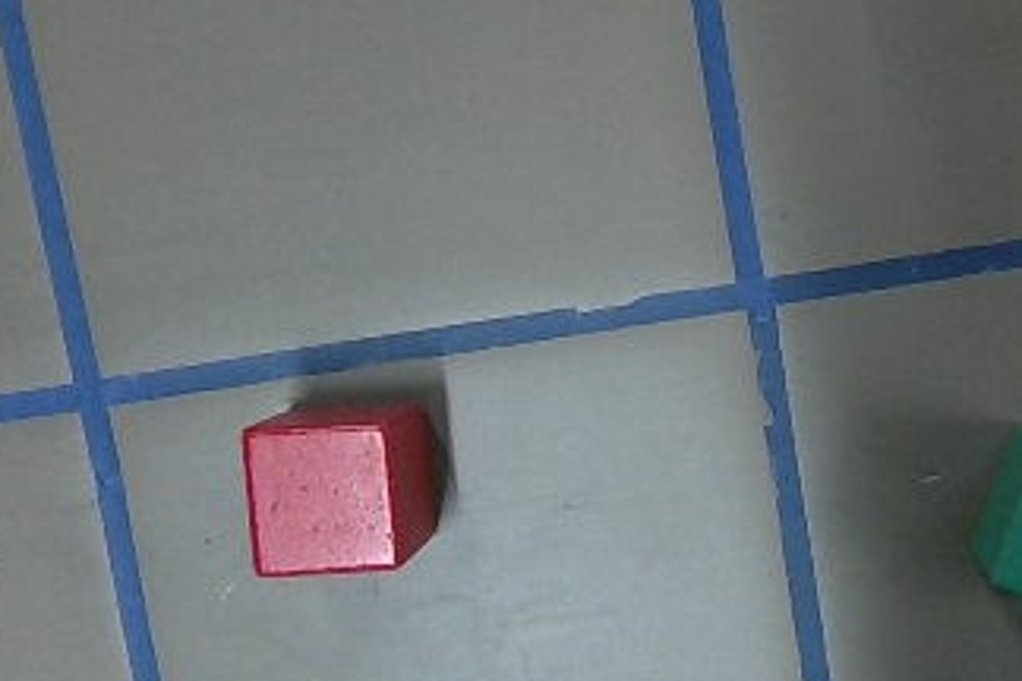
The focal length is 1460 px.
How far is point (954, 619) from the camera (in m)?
0.52
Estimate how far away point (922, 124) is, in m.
0.50
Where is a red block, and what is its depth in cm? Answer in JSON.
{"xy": [342, 477], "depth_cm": 46.7}
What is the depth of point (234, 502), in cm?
52.0
